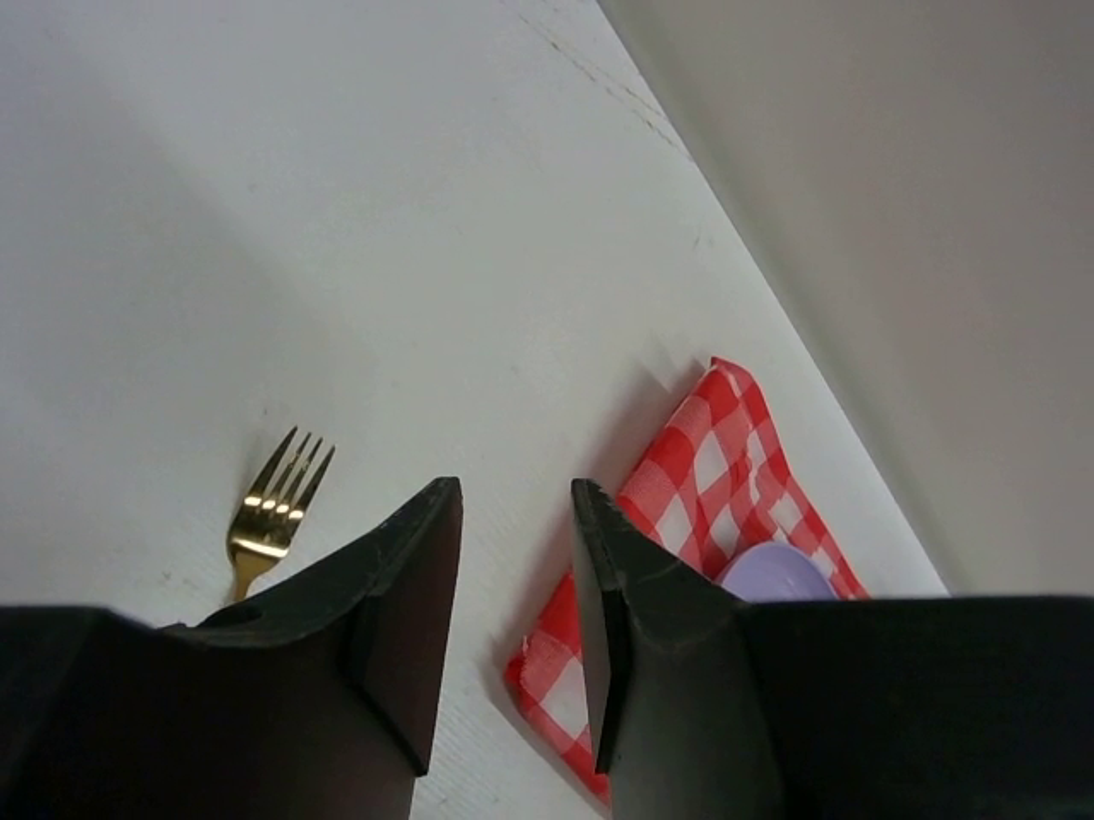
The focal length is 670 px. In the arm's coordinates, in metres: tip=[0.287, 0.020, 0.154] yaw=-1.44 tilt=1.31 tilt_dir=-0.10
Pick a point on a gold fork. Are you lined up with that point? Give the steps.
Gold fork: at (267, 520)
Going straight down, the gripper lands at: (279, 559)
Gap right in the image ≈ -0.007 m
Gap up in the image ≈ 0.014 m
Image right, in the arm's axes = (cos(yaw), sin(yaw)) = (cos(-1.44), sin(-1.44)) = (0.130, -0.991)
Image up, in the arm's axes = (-sin(yaw), cos(yaw)) = (0.991, 0.130)
Move = gap right × image right + gap up × image up = -0.007 × (0.130, -0.991) + 0.014 × (0.991, 0.130) = (0.013, 0.009) m
New position = tip + move = (0.287, 0.020) + (0.013, 0.009) = (0.300, 0.029) m
Distance to move = √(0.013² + 0.009²) = 0.016 m
Lined up (within 0.02 m)? 0.016 < 0.02, so yes
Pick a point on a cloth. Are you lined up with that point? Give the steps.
Cloth: at (711, 491)
Going straight down, the gripper lands at: (279, 559)
Gap right in the image ≈ 0.250 m
Gap up in the image ≈ 0.060 m
Image right, in the arm's axes = (cos(yaw), sin(yaw)) = (cos(-1.44), sin(-1.44)) = (0.130, -0.991)
Image up, in the arm's axes = (-sin(yaw), cos(yaw)) = (0.991, 0.130)
Move = gap right × image right + gap up × image up = 0.250 × (0.130, -0.991) + 0.060 × (0.991, 0.130) = (0.092, -0.240) m
New position = tip + move = (0.287, 0.020) + (0.092, -0.240) = (0.379, -0.220) m
Distance to move = √(0.092² + (-0.240)²) = 0.257 m
Lined up (within 0.02 m)? 0.257 ≥ 0.02, so no
